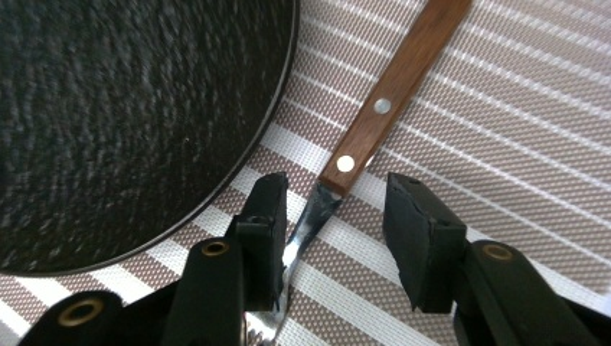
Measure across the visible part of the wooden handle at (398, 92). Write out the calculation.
Actual size ≈ 1.5 cm
Edges: (378, 80), (410, 100)
Size in the image = √((410 − 378)² + (100 − 80)²) = 38 px
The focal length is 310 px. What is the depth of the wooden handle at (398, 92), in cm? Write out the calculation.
Depth = focal length × actual size ÷ size in the image = 310 × 1.5 ÷ 38 = 12.2 cm
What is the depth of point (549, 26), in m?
0.133
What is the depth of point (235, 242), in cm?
7.1
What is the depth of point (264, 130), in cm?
11.9
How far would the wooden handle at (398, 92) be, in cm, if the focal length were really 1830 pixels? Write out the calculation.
Depth = focal length × actual size ÷ size in the image = 1830 × 1.5 ÷ 38 = 72.2 cm
